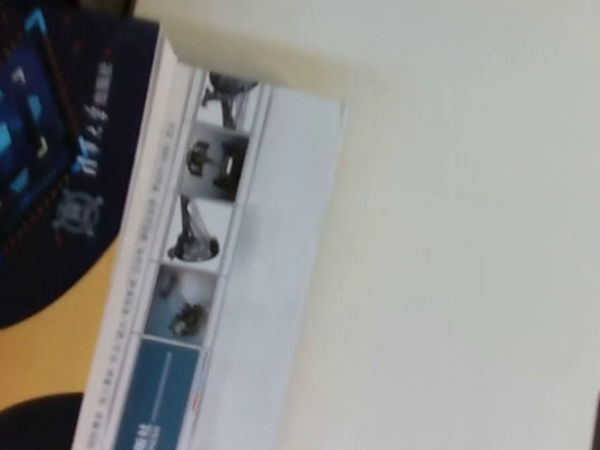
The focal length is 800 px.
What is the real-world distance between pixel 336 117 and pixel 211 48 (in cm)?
6.9

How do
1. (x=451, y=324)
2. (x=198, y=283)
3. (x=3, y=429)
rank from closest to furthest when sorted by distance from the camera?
(x=3, y=429) → (x=198, y=283) → (x=451, y=324)

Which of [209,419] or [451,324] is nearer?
[209,419]

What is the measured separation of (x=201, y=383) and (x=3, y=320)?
0.227ft

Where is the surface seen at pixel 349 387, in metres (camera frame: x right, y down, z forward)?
(0.019, 0.064, 0.313)

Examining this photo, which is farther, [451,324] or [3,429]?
[451,324]

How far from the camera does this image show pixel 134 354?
0.286 metres

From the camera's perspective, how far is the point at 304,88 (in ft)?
1.079

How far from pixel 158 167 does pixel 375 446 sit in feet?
0.443

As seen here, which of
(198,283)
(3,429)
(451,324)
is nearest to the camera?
(3,429)

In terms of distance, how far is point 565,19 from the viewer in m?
0.335

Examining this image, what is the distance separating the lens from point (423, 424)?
0.311m

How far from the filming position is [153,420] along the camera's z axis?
0.283 metres

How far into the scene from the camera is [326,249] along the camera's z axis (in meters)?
0.320

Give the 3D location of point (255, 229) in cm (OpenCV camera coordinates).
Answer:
(-1.6, 0.2, 29.2)

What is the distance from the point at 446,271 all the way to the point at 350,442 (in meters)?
0.077

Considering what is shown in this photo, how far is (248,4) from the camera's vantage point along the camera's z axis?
0.333 m

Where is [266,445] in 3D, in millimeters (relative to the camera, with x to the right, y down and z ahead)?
(-12, 78, 284)

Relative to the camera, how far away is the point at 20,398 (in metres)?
0.265

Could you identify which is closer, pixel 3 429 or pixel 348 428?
pixel 3 429

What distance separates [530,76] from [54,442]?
0.230 metres

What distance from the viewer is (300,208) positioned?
293 millimetres

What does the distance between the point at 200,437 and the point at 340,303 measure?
75 mm
